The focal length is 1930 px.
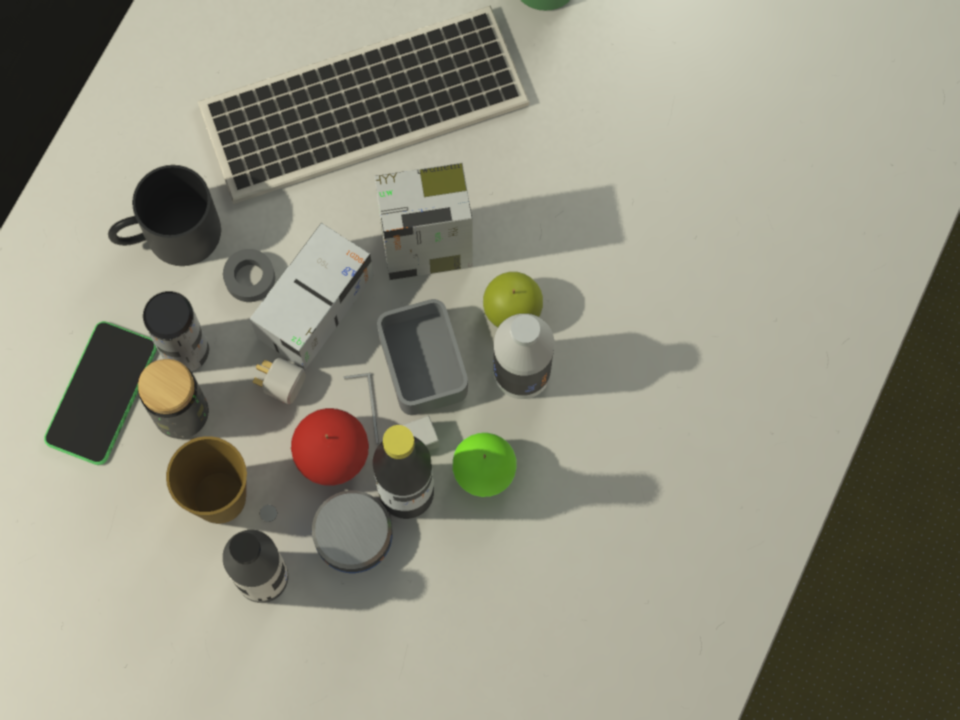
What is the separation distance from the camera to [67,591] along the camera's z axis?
2065mm

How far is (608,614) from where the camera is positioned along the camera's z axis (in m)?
2.059

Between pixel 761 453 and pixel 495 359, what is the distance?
314mm

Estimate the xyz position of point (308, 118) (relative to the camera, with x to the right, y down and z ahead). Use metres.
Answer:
(-0.196, -0.276, 2.206)

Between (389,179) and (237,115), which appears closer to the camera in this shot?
(389,179)

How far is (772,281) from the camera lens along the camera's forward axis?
2.166 meters

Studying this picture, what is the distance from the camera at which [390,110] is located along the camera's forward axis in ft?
7.238

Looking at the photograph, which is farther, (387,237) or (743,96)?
(743,96)

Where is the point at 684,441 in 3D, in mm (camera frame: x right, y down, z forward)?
(224, 89, 2113)

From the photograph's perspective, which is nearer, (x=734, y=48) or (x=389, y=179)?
(x=389, y=179)

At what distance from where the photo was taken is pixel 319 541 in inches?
80.53

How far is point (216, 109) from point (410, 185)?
0.306m

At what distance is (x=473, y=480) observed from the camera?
2.045m

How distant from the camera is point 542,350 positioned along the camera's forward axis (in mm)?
2012

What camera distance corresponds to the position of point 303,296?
208.2cm

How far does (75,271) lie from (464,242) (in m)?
0.446

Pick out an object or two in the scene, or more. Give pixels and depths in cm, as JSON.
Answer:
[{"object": "box", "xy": [312, 296], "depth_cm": 208.2}, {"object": "phone", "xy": [100, 393], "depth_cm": 211.9}]

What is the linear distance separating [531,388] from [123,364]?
1.481 ft
